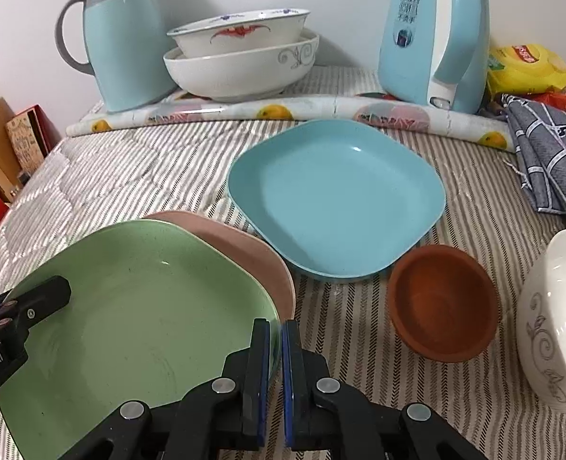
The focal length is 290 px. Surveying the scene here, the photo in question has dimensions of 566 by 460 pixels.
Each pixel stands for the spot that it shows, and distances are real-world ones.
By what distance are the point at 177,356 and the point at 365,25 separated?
0.476 m

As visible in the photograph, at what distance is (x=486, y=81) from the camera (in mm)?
282

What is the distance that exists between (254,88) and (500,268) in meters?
0.290

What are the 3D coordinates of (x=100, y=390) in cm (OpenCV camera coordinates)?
(-10.8, 9.3, 12.8)

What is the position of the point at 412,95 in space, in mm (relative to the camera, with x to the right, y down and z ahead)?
(152, -160, 296)

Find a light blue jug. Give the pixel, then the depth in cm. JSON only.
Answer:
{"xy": [122, 34], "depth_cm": 28.5}

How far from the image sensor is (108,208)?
0.246 m

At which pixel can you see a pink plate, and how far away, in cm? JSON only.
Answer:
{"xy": [241, 244], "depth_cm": 16.4}

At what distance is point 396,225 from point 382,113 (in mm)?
136

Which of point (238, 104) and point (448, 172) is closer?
point (448, 172)

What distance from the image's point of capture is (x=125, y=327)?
15.2 cm

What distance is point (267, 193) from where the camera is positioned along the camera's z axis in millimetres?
227

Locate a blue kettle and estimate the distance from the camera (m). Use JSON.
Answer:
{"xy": [431, 34], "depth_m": 0.231}

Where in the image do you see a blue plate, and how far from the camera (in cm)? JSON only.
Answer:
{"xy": [336, 201], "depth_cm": 22.0}

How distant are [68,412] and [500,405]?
0.853ft

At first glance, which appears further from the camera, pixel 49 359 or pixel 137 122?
pixel 137 122

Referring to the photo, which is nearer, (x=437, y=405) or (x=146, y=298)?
(x=437, y=405)

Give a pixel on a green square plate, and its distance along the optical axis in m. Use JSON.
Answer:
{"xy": [136, 310], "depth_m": 0.158}

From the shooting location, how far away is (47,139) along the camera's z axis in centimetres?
57.3

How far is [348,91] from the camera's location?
1.141 ft

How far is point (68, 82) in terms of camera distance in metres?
0.464

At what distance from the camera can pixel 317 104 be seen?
0.283 m
